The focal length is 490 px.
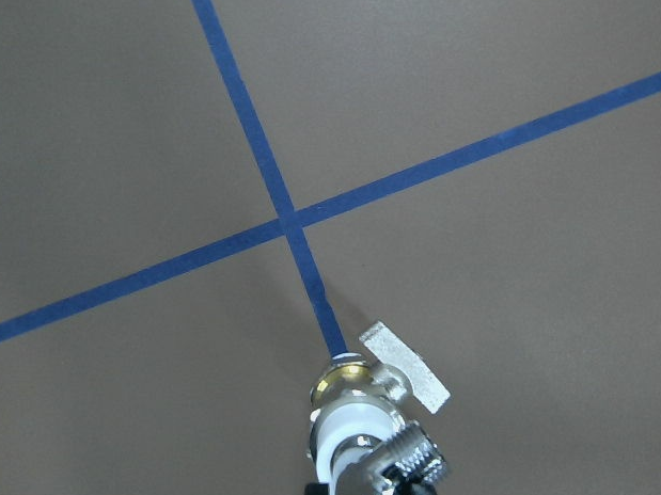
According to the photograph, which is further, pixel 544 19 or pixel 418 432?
pixel 544 19

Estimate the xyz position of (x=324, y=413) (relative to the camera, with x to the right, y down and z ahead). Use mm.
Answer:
(-3, 72, 213)

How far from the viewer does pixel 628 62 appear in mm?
264

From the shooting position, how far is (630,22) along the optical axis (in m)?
0.264

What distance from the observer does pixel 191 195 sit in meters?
0.270

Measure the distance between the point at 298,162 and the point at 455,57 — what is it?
10.2cm

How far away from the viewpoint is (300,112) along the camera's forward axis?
0.881 feet

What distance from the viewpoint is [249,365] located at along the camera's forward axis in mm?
271

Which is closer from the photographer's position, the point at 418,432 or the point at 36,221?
the point at 418,432

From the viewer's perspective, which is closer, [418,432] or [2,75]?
[418,432]

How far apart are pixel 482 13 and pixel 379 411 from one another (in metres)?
0.213

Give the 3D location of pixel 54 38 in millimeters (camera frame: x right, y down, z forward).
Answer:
(-153, -116, 270)

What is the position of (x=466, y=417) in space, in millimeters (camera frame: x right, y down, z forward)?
(74, 93, 269)

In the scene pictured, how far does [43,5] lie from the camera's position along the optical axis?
27.0cm

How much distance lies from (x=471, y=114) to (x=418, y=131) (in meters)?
0.030

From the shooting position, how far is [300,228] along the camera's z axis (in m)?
0.270

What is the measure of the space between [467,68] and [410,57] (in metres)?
0.031

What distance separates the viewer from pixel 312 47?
26.8cm

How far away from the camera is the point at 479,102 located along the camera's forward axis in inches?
10.49

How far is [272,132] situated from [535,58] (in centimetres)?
14.7

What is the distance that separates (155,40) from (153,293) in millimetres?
140
